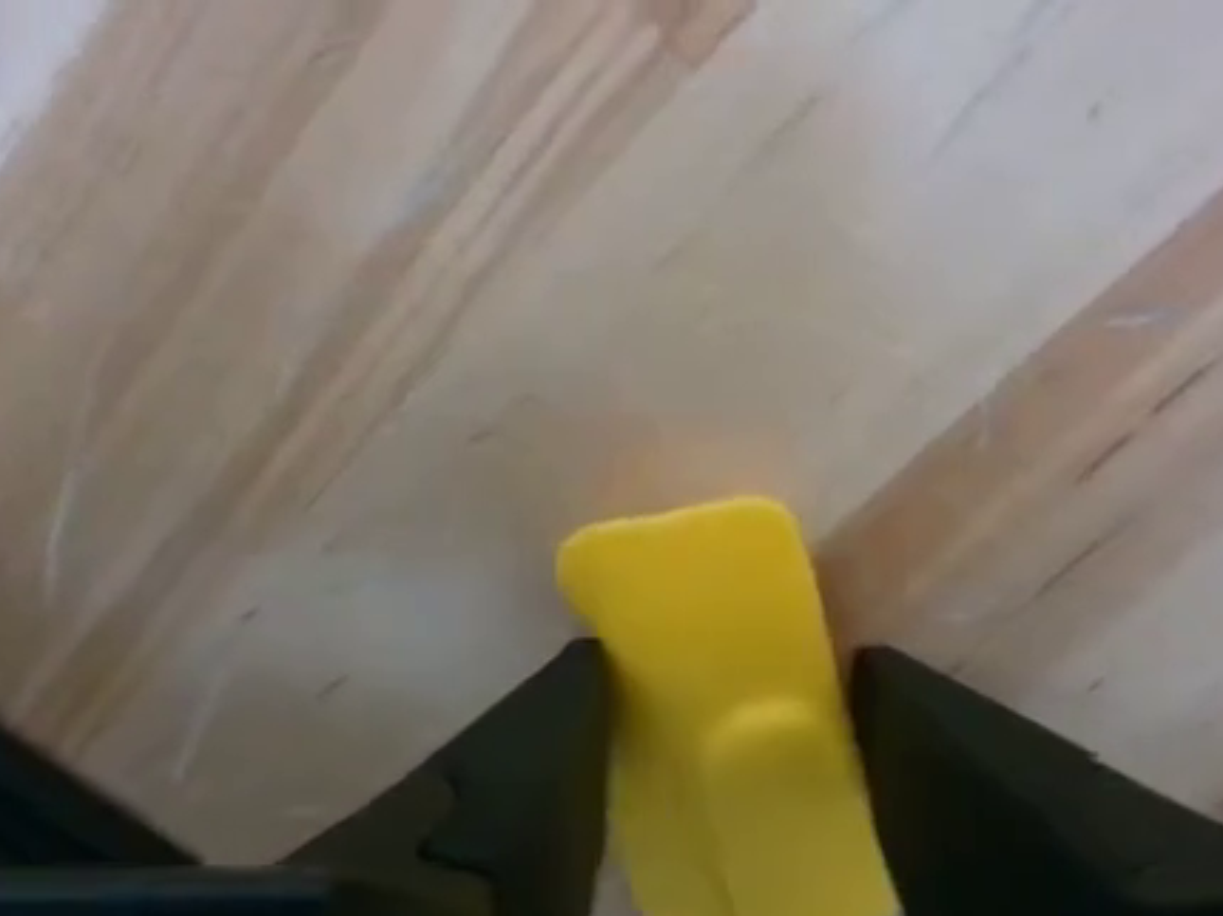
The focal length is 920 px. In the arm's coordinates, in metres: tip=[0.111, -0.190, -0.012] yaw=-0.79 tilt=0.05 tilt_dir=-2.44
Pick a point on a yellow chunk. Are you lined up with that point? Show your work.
Yellow chunk: at (701, 669)
Going straight down, the gripper lands at: (735, 682)
Offset right in the image ≈ -0.004 m
Offset up in the image ≈ 0.008 m
Image right, in the arm's axes = (cos(yaw), sin(yaw)) = (cos(-0.79), sin(-0.79)) = (0.704, -0.710)
Image up, in the arm's axes = (-sin(yaw), cos(yaw)) = (0.710, 0.704)
Move = offset right * image right + offset up * image up = -0.004 * (0.704, -0.710) + 0.008 * (0.710, 0.704) = (0.003, 0.008) m
Target = tip + move = (0.111, -0.190) + (0.003, 0.008) = (0.114, -0.182) m
Length of the move = sqrt(0.003^2 + 0.008^2) = 0.009 m
Lined up (within 0.02 m)? 0.009 < 0.02, so yes
